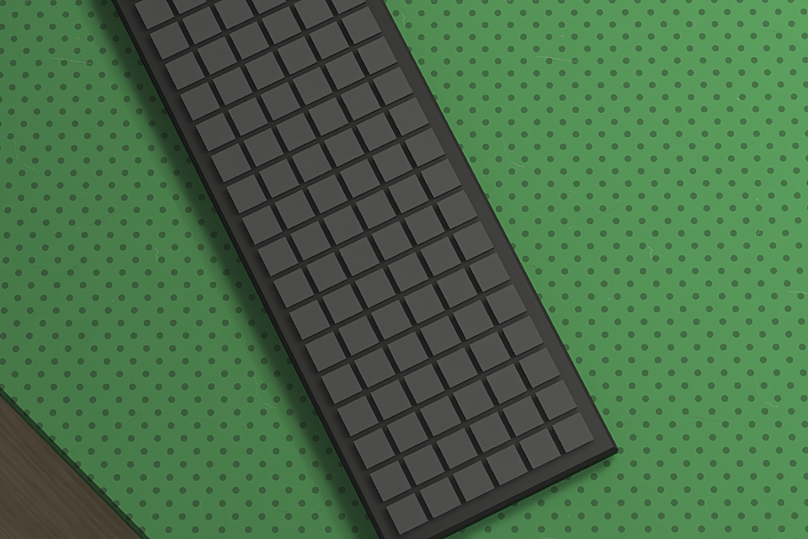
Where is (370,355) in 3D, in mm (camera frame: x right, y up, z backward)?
(-17, -45, -1555)

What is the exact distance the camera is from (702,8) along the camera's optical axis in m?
1.619

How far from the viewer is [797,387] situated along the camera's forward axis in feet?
5.135

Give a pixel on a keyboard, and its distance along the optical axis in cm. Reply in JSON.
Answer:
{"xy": [373, 255], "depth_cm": 156.9}

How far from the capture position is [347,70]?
5.235ft

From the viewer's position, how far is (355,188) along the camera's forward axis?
1.579m

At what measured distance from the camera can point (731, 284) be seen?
1580 millimetres

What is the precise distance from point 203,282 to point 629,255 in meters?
0.225

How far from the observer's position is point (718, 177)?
159.5cm

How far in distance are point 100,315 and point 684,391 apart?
308 mm

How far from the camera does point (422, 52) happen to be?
5.300 feet

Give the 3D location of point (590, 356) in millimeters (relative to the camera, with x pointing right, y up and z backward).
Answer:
(97, -45, -1571)

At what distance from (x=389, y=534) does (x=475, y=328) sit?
116 mm

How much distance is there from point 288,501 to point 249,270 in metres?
0.122

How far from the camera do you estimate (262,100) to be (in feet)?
5.233
